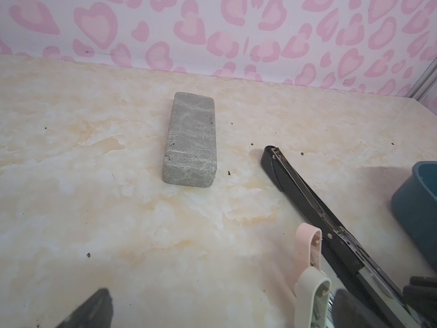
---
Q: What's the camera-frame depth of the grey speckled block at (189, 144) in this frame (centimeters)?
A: Roughly 29.9 centimetres from the viewpoint.
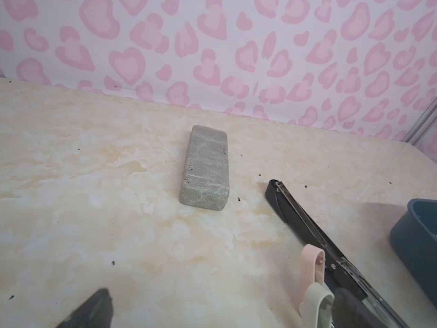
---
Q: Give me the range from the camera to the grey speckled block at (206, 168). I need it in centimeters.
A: Approximately 33.8 centimetres.
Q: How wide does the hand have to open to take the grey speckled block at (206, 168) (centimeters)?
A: Just about 6.5 centimetres.
